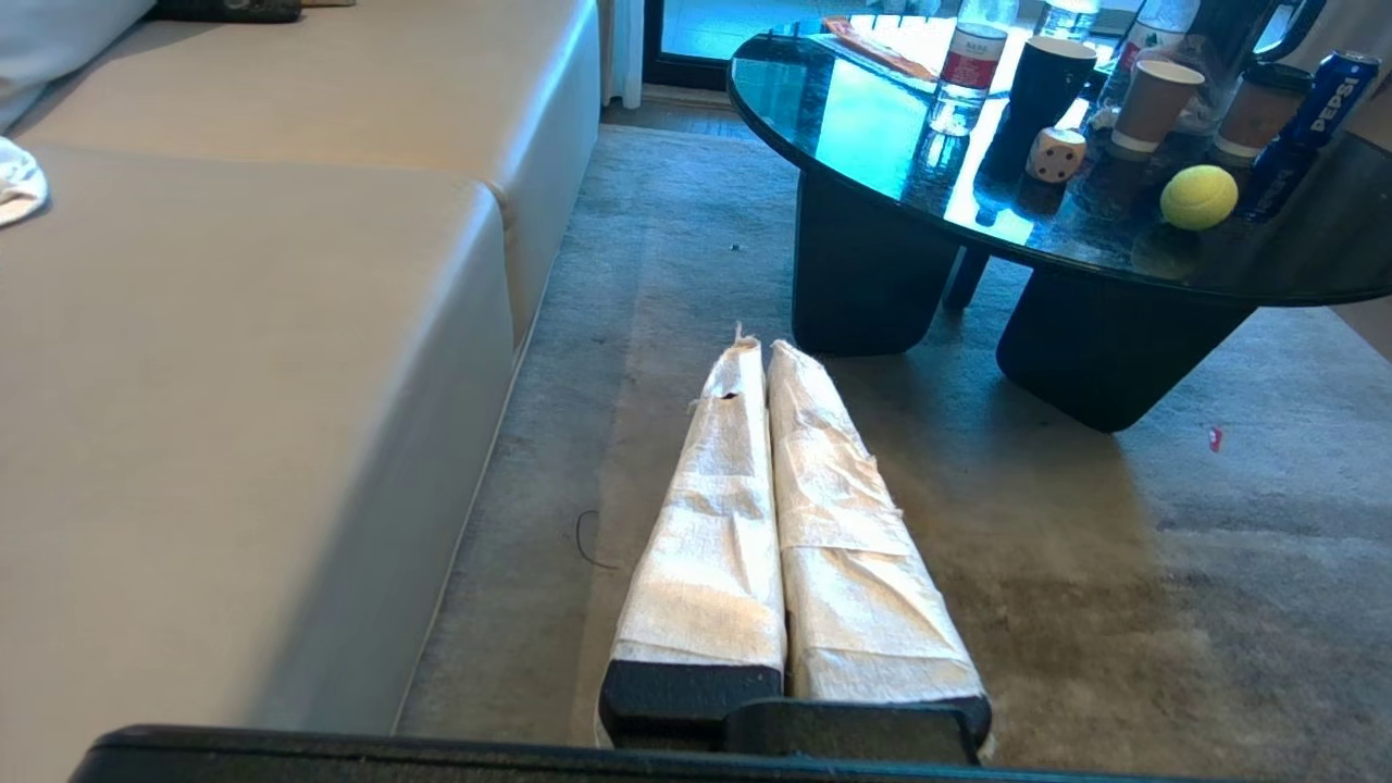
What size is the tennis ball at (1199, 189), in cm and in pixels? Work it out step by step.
Actual size ≈ 6.8 cm
Endpoints: (1199, 165), (1199, 230)
Apparent size = 230 - 165 = 65 px
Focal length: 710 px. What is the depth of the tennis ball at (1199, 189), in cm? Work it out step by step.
Distance = focal length × actual size / apparent size = 710 × 6.8 / 65 = 74.3 cm
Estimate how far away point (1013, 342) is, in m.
1.23
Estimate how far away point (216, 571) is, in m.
0.36
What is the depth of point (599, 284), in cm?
136.4
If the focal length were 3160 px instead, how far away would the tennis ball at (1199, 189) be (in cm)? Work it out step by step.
Distance = focal length × actual size / apparent size = 3160 × 6.8 / 65 = 330.6 cm
